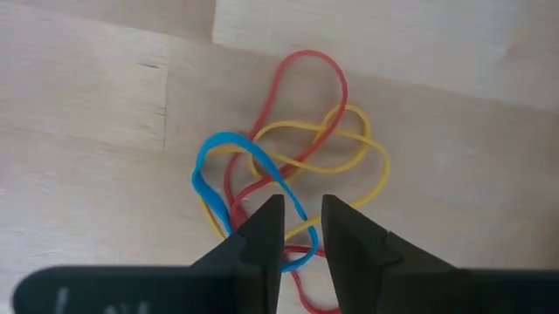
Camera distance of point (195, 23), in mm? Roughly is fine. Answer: 104 mm
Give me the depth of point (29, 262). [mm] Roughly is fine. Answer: 137 mm
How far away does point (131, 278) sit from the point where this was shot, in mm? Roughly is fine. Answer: 33 mm
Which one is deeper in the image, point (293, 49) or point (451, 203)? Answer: Point (451, 203)
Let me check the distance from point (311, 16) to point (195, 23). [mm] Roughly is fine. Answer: 43 mm
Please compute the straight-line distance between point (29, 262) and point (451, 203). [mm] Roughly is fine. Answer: 203 mm
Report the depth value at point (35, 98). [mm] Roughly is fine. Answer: 112 mm
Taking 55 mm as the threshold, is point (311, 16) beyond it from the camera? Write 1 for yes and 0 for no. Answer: 1
